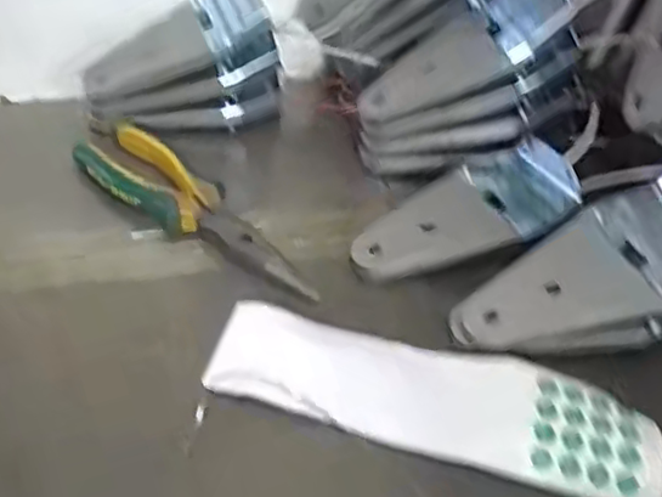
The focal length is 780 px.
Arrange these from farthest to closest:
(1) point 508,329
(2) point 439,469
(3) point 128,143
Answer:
(3) point 128,143, (1) point 508,329, (2) point 439,469

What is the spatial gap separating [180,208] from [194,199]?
0.035 feet

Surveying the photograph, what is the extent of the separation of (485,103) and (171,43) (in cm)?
21.4

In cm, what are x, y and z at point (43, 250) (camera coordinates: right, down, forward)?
(-17.2, 0.2, 45.4)

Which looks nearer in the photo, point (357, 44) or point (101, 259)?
point (101, 259)

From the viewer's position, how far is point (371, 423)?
1.273 ft

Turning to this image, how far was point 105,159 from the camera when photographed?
0.502 m

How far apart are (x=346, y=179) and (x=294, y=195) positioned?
1.63 inches

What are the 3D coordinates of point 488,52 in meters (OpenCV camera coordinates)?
(0.096, -0.120, 0.490)

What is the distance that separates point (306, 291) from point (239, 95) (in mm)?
168

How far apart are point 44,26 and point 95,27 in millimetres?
49

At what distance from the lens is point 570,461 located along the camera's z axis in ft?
1.259

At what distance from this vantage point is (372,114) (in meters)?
0.517

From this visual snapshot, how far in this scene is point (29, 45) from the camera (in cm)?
67.5

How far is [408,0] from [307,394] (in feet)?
0.915

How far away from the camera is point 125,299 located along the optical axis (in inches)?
17.05

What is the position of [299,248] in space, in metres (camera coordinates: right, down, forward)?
(-0.020, 0.000, 0.479)

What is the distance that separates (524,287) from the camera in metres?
0.425

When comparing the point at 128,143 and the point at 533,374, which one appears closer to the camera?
the point at 533,374

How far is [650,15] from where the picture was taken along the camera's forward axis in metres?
0.476

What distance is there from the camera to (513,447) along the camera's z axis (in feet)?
1.264

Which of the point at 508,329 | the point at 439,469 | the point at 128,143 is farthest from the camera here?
the point at 128,143

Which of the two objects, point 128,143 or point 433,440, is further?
point 128,143
